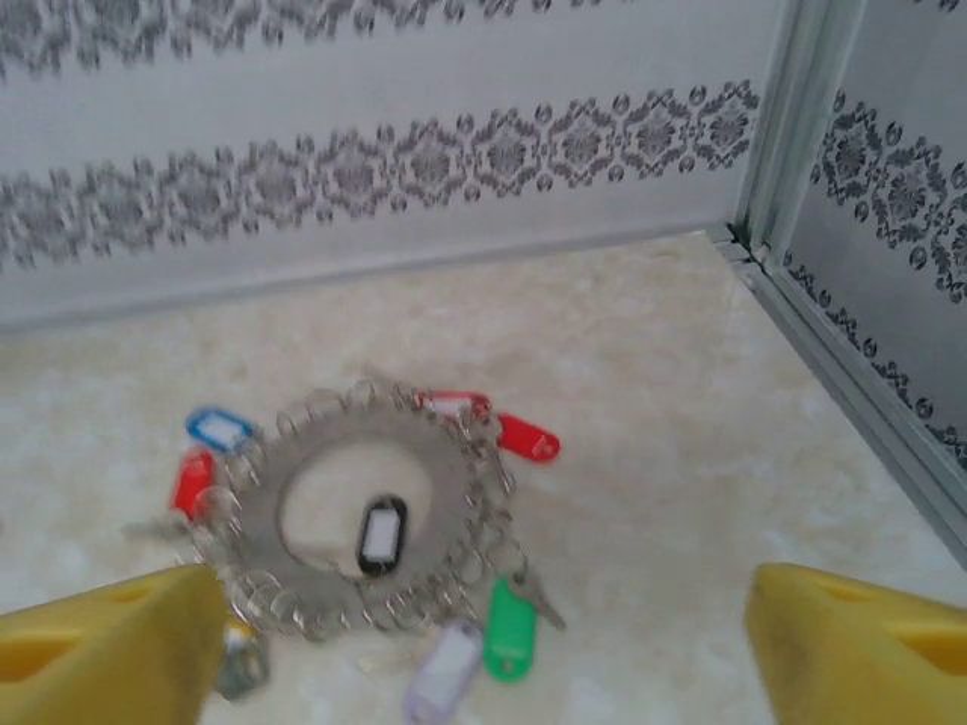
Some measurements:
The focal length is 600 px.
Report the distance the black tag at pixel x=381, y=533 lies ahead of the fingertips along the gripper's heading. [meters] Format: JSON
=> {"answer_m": 0.175}
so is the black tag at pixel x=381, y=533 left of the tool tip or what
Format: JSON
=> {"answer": true}
